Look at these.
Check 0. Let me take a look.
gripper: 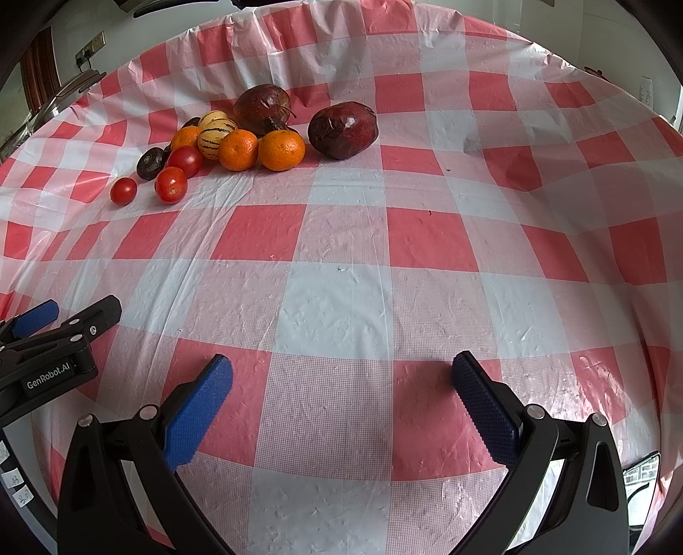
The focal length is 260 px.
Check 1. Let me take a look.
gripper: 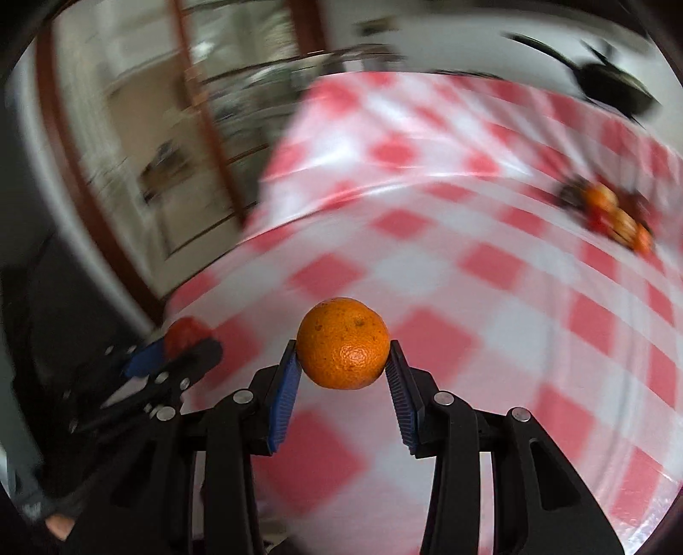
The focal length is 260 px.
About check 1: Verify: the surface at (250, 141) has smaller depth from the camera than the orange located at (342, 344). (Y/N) N
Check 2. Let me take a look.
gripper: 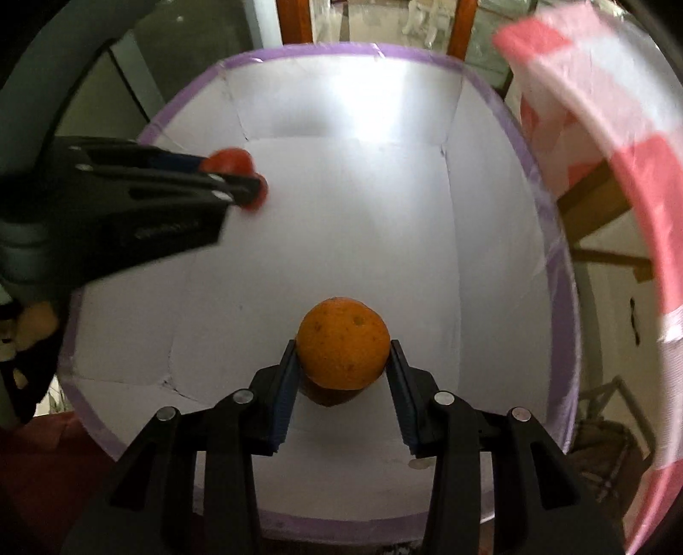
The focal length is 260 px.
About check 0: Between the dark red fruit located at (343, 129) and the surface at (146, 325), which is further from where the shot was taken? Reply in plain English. The dark red fruit located at (343, 129) is farther.
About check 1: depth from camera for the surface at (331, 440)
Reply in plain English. The surface at (331, 440) sits about 137 mm away.
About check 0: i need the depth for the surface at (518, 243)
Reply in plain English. About 163 mm from the camera.
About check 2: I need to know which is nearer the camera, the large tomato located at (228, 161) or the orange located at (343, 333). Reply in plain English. The orange is closer.
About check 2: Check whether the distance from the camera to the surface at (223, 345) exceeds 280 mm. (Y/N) N
